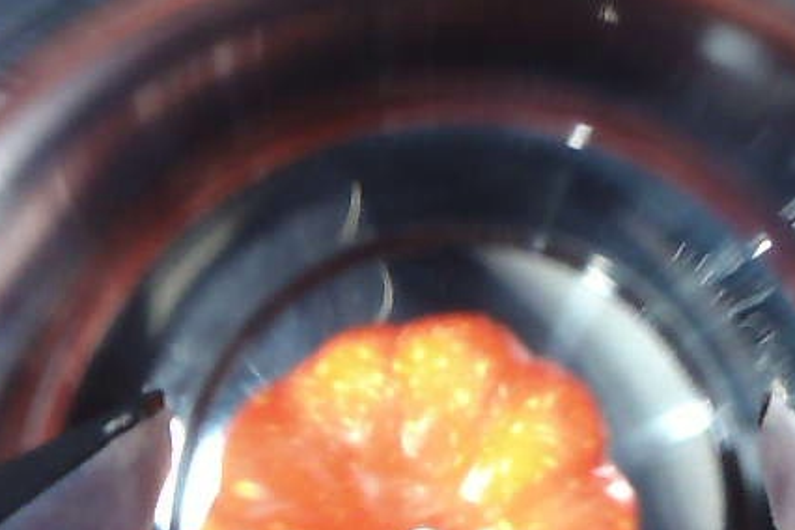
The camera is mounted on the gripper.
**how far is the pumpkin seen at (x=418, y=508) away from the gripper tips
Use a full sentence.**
The separation between the fingertips and the pumpkin seen at (x=418, y=508) measures 17 millimeters.

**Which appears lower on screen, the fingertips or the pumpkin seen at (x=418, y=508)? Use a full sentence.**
The pumpkin seen at (x=418, y=508) is lower in the photo.

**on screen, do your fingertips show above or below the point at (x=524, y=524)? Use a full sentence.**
In the picture, the fingertips are above the point at (x=524, y=524).

